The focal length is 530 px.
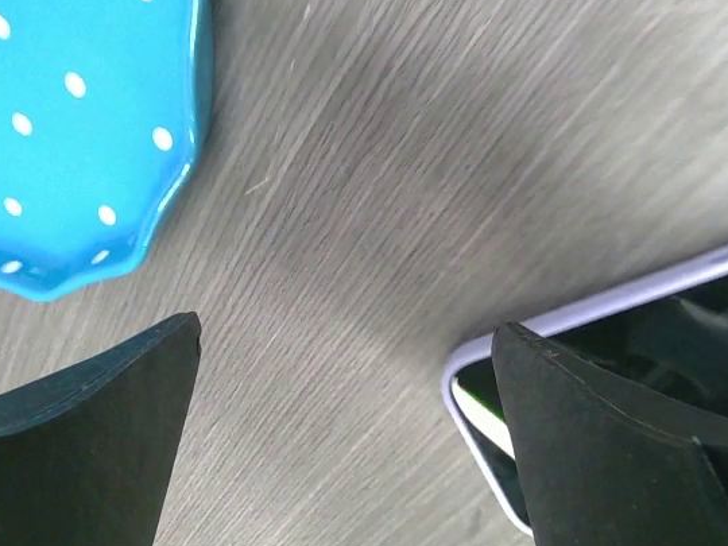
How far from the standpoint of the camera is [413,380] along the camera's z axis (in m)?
0.195

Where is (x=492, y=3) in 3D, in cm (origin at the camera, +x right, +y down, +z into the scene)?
(3.6, -7.5, 14.7)

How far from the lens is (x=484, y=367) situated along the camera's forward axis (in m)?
0.173

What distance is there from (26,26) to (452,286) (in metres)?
0.182

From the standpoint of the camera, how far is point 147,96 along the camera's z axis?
0.183 metres

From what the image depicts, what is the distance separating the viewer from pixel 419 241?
0.176 metres

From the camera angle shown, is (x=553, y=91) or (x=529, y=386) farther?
(x=553, y=91)

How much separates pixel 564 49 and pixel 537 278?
67 millimetres

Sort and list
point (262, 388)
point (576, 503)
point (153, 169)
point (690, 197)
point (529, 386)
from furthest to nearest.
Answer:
point (262, 388)
point (153, 169)
point (690, 197)
point (529, 386)
point (576, 503)

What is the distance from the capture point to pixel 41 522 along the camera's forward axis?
7.5cm

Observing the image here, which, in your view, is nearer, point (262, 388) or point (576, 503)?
point (576, 503)

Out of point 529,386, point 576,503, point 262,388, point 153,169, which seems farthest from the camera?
point 262,388

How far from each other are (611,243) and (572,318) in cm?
2.6

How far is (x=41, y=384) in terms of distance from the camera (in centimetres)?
9.3

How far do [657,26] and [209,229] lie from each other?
0.518 ft

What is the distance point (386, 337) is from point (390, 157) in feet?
0.212

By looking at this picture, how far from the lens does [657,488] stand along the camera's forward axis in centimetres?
7.2

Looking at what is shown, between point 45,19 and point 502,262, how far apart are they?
18.3 cm

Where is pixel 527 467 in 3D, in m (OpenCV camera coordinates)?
(0.038, 0.045, 0.123)

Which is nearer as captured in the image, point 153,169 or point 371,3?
point 371,3

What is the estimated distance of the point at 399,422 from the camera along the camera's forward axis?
0.664 ft

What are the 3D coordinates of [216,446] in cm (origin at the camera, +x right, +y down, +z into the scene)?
(-6.8, 8.0, 24.0)

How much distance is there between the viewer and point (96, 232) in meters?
0.210
